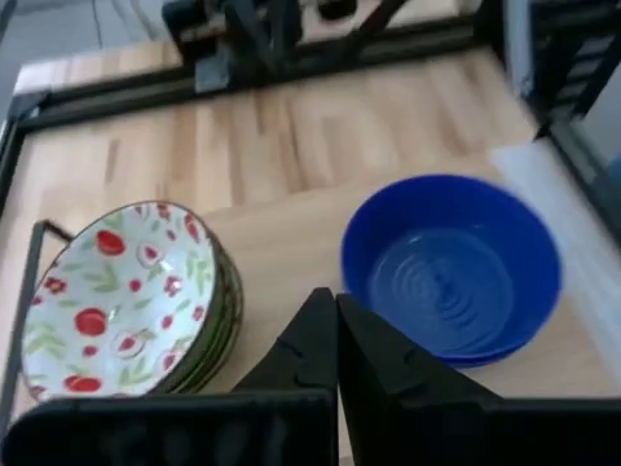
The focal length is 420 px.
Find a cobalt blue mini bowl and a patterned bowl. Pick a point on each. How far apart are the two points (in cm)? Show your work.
Cobalt blue mini bowl: at (450, 267), depth ≈ 28.2 cm
Patterned bowl: at (123, 304), depth ≈ 28.3 cm
Difference in the image plane ≈ 22.3 cm
Depth difference = 28.3 - 28.2 = 0.1 cm
Total distance = sqrt(difference in the image plane^2 + depth difference^2) = sqrt(22.3^2 + 0.1^2) = 22.3 cm
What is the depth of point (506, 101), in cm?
47.9
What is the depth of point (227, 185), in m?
0.466
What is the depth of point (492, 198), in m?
0.275
